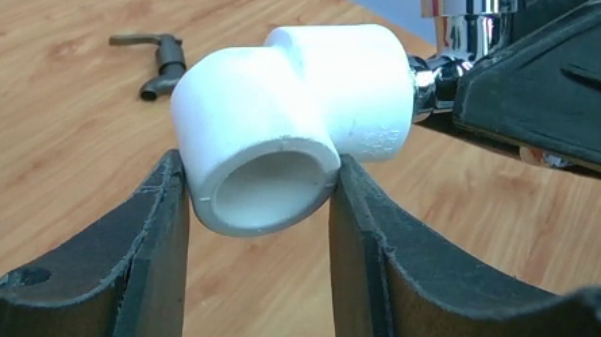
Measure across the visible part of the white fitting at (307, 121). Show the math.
Physical size ≈ 5.7 cm
Opposite edges: (181, 154), (412, 94)
Apparent size = √((412 − 181)² + (154 − 94)²) = 239 px
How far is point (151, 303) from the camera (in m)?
0.087
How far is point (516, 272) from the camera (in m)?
0.505
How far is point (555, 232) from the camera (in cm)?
55.2
